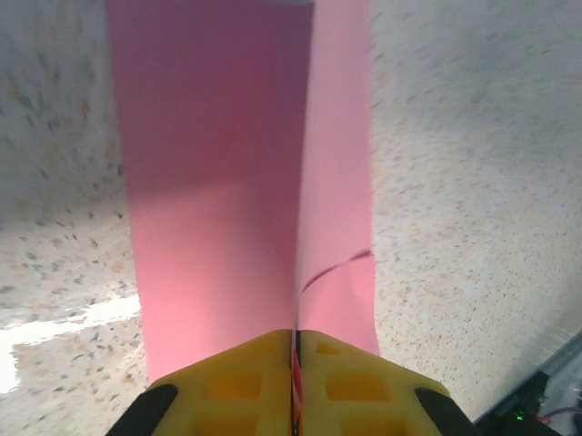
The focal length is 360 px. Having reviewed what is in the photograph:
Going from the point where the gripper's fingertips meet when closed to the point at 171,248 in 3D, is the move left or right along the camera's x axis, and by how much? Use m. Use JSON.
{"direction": "left", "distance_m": 0.047}

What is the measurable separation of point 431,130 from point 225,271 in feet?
0.462

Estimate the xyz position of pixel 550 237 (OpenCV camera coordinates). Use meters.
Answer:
(0.263, 0.020, 0.355)

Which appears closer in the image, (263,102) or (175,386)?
(175,386)

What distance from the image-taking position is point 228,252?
0.149 metres

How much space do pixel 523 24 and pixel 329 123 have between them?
0.169m

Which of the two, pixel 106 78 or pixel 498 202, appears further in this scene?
pixel 498 202

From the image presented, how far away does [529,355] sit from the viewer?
418 millimetres

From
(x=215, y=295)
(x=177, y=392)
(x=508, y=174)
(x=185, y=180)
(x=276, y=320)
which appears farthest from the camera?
(x=508, y=174)

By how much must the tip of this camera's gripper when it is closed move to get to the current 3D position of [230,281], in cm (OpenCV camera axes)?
(-2.7, -0.7, 6.0)

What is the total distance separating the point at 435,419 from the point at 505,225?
0.282m

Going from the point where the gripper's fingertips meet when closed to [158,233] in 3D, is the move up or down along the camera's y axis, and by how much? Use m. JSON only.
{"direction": "up", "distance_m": 0.028}

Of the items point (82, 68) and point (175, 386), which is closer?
point (175, 386)

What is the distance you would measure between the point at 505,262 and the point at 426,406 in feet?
0.986

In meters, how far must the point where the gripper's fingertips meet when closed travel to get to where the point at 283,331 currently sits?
0.010

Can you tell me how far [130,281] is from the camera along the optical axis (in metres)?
0.129

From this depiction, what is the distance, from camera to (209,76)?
0.125 meters

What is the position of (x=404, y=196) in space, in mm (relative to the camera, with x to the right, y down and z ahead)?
(65, -12, 204)

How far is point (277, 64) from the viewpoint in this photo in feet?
0.456

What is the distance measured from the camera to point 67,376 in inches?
4.93

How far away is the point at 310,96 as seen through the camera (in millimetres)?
151

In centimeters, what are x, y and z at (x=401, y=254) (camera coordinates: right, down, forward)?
(6.8, 2.3, 21.8)

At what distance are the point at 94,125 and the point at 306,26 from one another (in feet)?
0.291

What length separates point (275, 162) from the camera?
0.493 feet

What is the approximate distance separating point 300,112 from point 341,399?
0.115 metres

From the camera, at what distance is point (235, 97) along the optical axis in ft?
0.435

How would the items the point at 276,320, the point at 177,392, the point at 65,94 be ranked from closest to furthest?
the point at 177,392 → the point at 65,94 → the point at 276,320
